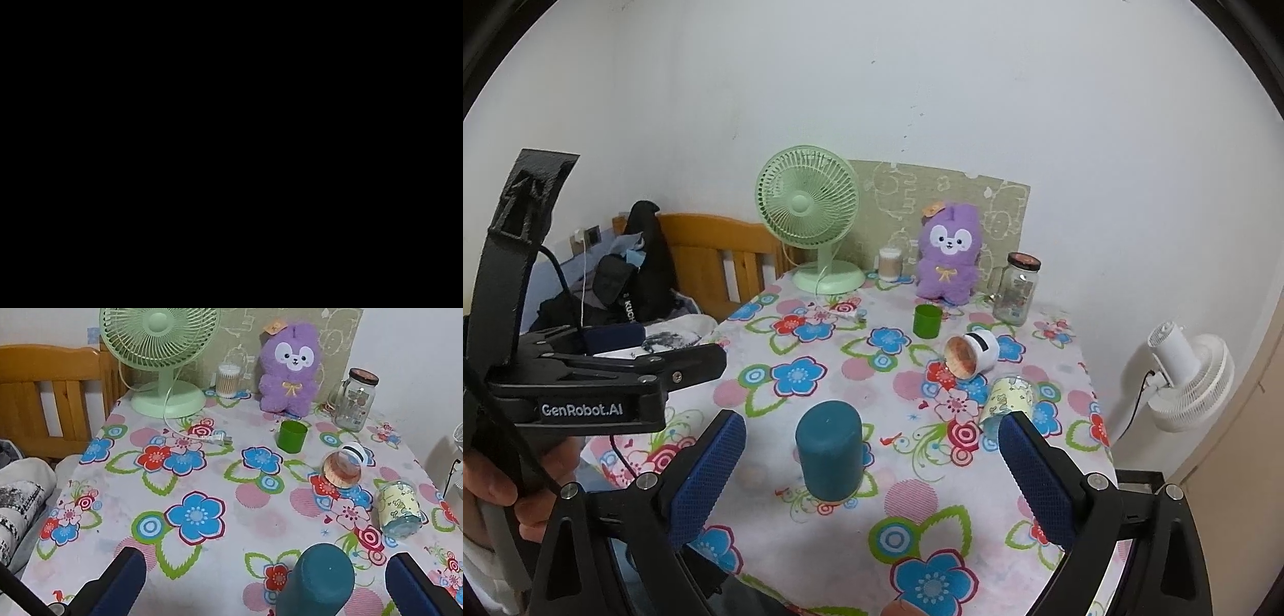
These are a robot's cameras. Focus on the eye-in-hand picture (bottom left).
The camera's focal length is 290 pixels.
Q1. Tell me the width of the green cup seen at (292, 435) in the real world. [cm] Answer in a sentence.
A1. The span of the green cup seen at (292, 435) from edge to edge is 5.5 cm.

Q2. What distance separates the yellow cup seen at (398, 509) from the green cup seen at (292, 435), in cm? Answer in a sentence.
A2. Taking depth into account, the yellow cup seen at (398, 509) and the green cup seen at (292, 435) are 23.8 cm apart.

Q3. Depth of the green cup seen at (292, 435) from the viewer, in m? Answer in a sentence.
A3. Relative to the camera, the green cup seen at (292, 435) sits at a depth of 0.535 m.

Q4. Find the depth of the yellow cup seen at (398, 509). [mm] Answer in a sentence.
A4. The range from the camera to the yellow cup seen at (398, 509) is 396 mm.

